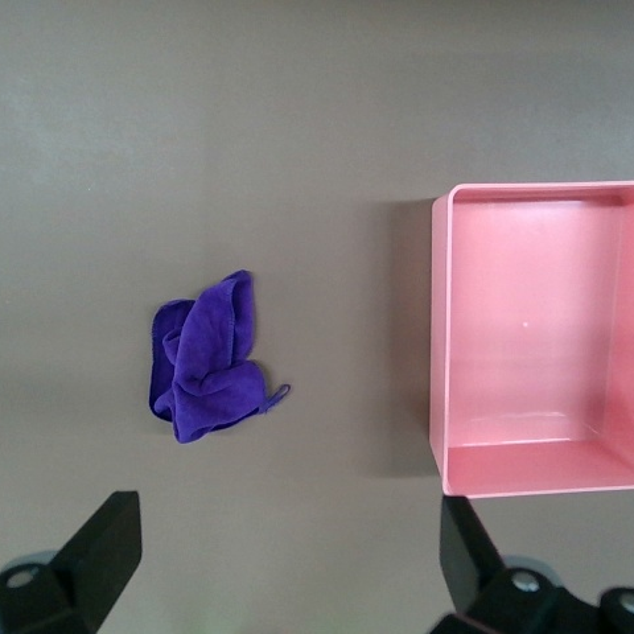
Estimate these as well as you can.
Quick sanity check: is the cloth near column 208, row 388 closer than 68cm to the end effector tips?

Yes.

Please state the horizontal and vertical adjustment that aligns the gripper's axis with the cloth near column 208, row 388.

Left: 11.5cm / down: 5.9cm.

